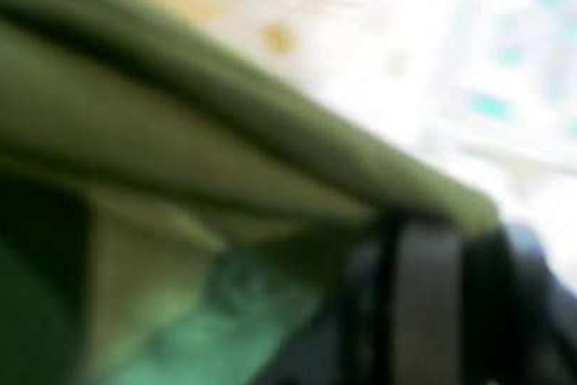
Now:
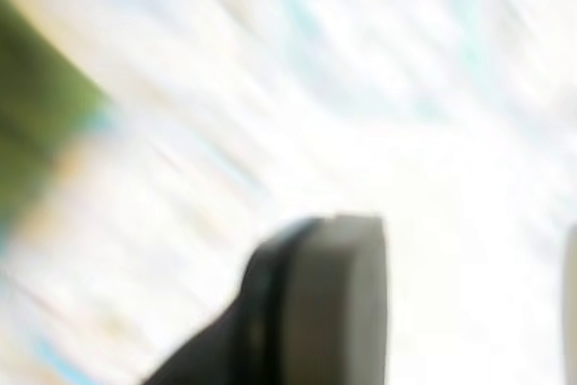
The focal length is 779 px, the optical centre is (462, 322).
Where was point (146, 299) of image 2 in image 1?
out of view
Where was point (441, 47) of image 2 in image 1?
out of view
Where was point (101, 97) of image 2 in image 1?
out of view
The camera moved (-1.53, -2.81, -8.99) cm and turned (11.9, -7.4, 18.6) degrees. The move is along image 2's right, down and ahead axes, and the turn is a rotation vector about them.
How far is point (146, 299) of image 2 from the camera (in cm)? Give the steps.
Same point in image 1: out of view, so can't triangulate
Estimated depth ~ 24.6 cm
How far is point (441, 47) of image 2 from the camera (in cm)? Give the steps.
Same point in image 1: out of view, so can't triangulate
Estimated depth ~ 30.6 cm
